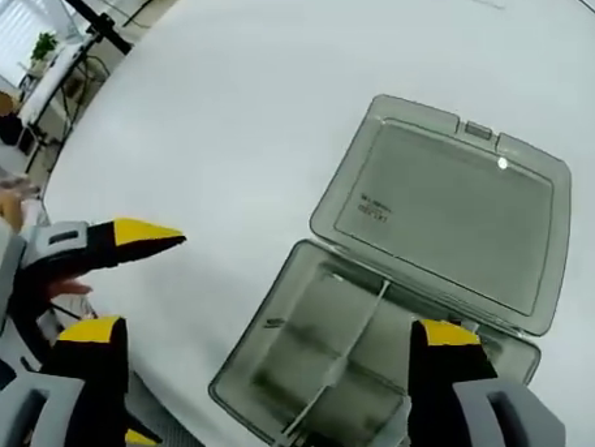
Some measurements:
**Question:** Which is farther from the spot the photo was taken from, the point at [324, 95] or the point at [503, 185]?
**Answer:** point at [324, 95]

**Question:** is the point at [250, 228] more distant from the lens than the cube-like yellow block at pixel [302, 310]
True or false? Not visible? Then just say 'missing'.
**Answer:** missing

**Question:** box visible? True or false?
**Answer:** True

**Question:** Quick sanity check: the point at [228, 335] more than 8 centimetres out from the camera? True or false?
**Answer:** True

